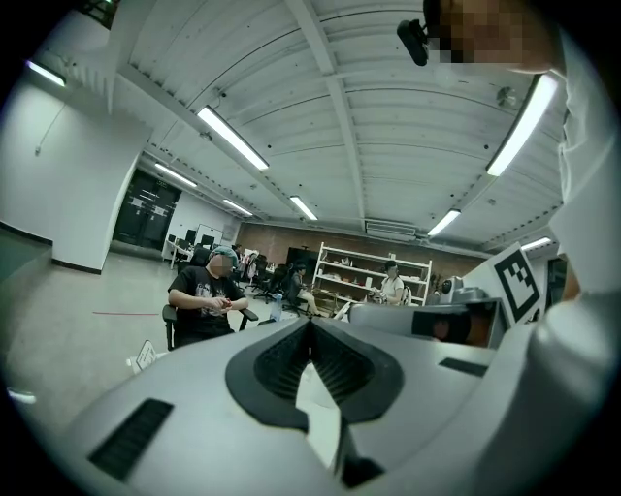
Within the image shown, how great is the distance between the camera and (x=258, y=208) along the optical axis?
16.522 feet

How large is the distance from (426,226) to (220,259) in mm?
4476

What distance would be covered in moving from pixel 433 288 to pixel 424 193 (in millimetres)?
2696

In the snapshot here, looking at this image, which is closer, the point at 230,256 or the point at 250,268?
the point at 230,256

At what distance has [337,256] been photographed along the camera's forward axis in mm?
4521

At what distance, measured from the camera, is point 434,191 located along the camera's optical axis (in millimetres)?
2003

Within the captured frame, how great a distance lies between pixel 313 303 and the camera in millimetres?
3297

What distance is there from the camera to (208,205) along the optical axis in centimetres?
455.7

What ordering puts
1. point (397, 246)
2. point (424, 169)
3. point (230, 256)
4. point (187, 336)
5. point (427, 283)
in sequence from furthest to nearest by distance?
point (397, 246) > point (427, 283) > point (424, 169) > point (230, 256) > point (187, 336)

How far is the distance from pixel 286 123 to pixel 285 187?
70.63 inches

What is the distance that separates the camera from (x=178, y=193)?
376.6 centimetres

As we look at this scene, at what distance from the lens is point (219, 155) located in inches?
95.63

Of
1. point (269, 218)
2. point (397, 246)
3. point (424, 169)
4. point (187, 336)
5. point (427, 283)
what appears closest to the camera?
point (187, 336)

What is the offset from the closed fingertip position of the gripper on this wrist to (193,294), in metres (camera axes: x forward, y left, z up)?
(0.742, 0.821, -0.284)

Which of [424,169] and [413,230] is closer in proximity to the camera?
[424,169]

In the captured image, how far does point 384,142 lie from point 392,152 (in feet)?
0.654

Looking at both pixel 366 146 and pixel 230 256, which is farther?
pixel 366 146

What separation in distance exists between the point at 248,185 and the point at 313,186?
182.1 centimetres

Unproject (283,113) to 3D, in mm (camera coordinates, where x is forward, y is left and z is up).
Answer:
(1428, 310, 1659)

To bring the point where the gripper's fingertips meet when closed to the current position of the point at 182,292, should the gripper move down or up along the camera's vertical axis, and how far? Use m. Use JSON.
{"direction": "down", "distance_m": 0.247}

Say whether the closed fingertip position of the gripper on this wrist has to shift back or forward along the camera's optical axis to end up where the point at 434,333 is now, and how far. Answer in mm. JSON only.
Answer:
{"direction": "back", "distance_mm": 24}

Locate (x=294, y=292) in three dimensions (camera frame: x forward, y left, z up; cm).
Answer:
(321.0, 32.4, -101.3)

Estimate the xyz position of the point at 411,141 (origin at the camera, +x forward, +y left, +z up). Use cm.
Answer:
(134.4, -126.2, 129.7)

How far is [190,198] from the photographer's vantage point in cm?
414.6

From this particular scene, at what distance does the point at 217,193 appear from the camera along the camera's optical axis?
3.927 meters

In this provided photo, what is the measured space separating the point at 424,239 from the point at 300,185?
3519mm

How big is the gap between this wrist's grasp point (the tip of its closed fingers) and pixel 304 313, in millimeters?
3665
